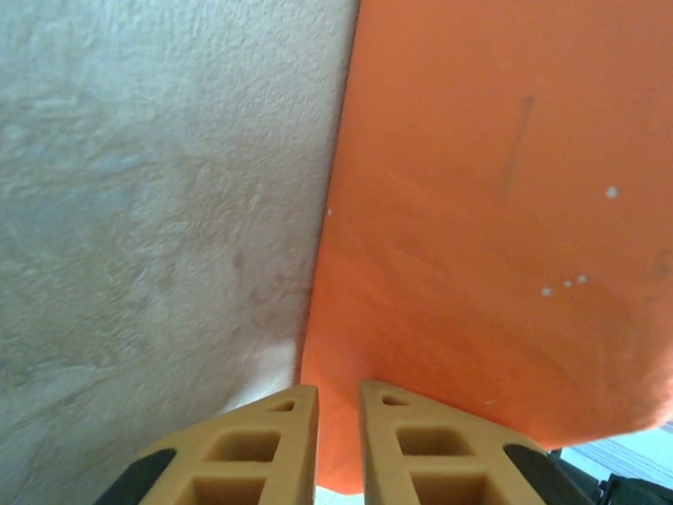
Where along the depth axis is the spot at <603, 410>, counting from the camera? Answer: 7.3 cm
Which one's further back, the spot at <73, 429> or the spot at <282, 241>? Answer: The spot at <282, 241>
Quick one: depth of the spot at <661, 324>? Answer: 6.6 cm
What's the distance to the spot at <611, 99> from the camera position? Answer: 6.2 cm
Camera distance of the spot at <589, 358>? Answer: 7.1 cm
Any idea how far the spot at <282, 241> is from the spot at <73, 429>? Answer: 5.1 cm
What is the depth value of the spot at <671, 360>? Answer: 6.8 cm
